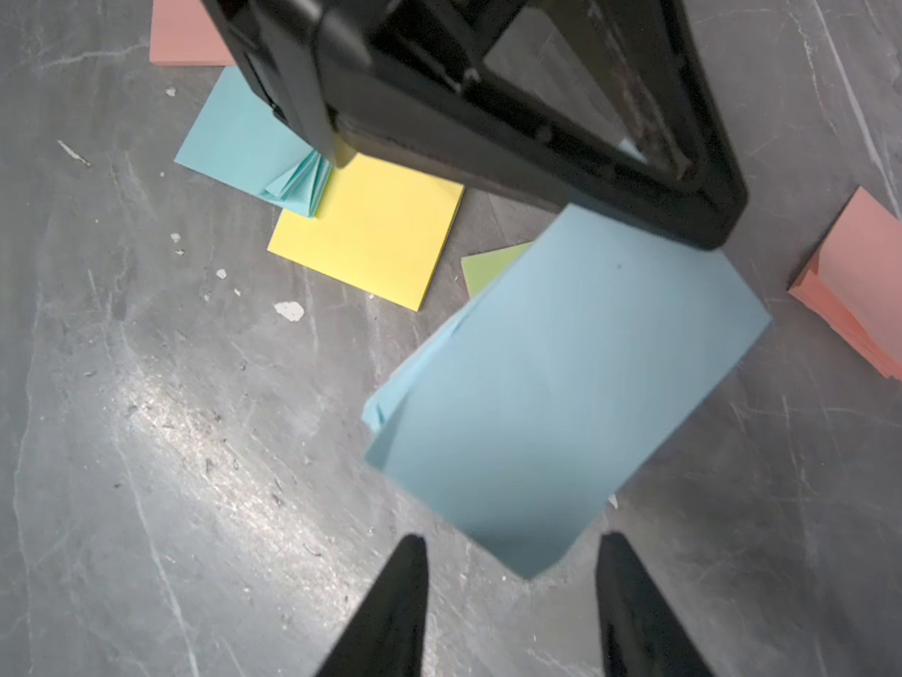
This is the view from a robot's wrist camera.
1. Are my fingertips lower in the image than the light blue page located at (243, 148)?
yes
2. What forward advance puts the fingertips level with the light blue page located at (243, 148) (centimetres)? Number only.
17.0
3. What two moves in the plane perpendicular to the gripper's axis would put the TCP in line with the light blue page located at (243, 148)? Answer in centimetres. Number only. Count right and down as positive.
[-12.5, -4.2]
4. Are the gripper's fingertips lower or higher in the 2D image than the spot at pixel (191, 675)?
higher
